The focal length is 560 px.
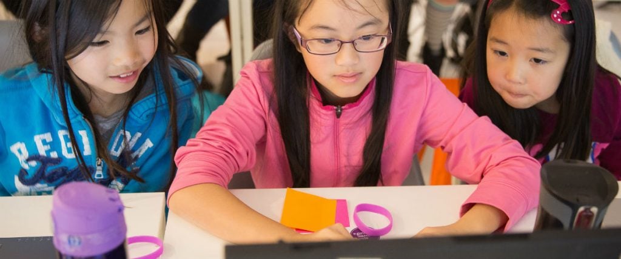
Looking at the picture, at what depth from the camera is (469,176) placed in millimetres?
1126

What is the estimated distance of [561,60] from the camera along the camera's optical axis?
1.22m

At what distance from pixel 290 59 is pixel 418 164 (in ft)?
1.47

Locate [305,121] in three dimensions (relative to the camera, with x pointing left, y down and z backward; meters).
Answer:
(0.01, -0.02, -1.19)

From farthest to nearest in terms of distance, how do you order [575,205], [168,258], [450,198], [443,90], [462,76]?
[462,76]
[443,90]
[450,198]
[168,258]
[575,205]

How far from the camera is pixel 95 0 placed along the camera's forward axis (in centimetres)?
104

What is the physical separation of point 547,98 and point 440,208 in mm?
574

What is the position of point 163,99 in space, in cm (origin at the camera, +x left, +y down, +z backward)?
(33, -7, -128)

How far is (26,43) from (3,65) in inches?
5.6

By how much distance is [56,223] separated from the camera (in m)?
0.46

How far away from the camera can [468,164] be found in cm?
112

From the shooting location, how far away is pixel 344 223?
0.91 meters

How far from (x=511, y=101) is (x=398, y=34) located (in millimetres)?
330

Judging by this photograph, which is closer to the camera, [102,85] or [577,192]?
[577,192]

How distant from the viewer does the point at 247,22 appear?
7.25 ft

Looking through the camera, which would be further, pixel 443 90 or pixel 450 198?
pixel 443 90

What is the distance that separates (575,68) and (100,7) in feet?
3.22

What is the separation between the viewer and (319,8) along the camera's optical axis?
102cm

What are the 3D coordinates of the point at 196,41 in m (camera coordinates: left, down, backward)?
(0.49, -0.38, -2.43)

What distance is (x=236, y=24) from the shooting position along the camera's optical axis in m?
2.21

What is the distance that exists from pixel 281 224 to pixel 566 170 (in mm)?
457

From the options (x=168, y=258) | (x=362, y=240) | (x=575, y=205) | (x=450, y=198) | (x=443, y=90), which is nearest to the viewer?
(x=362, y=240)

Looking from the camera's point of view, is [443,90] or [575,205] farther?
[443,90]
